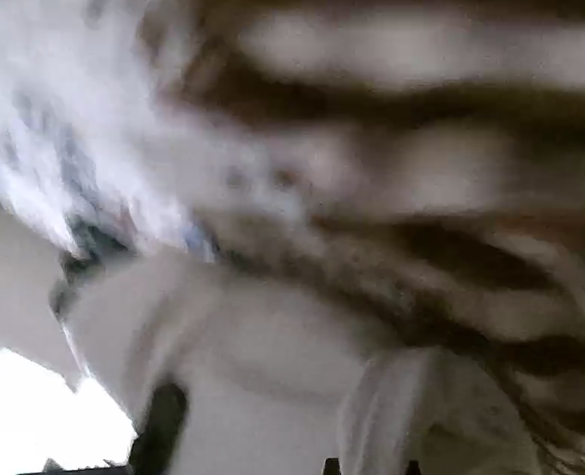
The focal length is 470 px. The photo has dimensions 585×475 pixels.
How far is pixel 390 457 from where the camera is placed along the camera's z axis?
8.8cm

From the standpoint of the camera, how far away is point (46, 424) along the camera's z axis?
188.0 centimetres

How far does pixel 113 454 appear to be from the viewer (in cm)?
215.0

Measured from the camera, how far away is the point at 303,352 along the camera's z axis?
0.124 metres

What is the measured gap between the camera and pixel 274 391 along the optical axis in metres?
0.125

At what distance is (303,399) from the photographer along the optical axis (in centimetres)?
11.9

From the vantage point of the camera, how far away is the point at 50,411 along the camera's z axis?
1.892m

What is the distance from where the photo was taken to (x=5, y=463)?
5.608 feet
